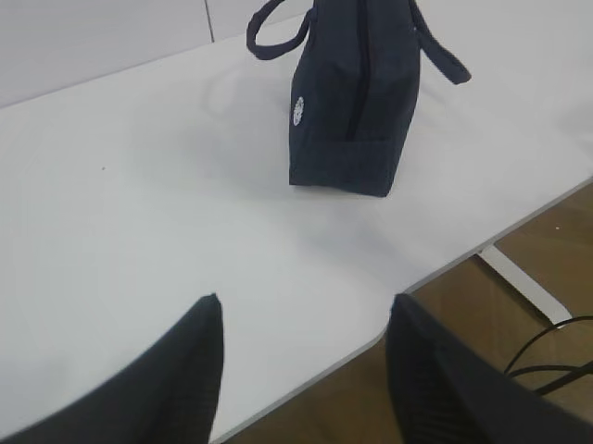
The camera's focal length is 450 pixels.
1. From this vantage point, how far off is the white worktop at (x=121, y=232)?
54.3 cm
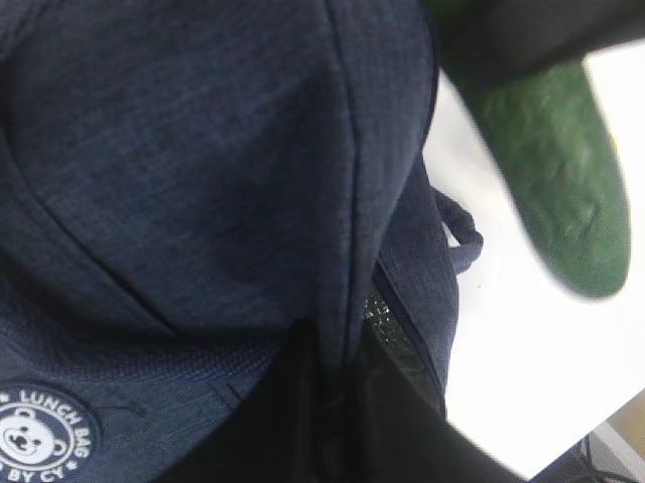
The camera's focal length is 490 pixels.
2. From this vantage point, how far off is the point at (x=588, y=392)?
34.9 cm
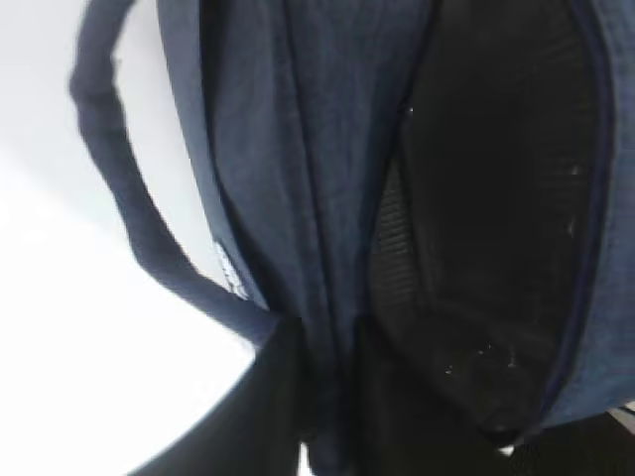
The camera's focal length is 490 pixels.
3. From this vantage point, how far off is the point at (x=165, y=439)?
29.8 cm
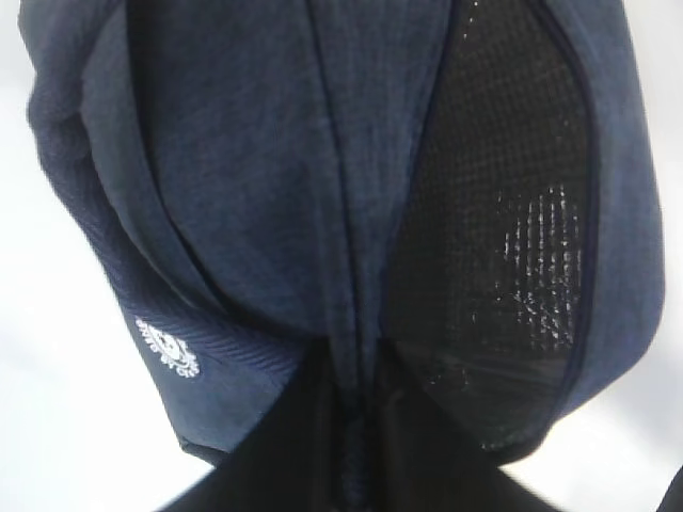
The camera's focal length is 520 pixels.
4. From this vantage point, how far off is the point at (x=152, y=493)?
35.7 cm
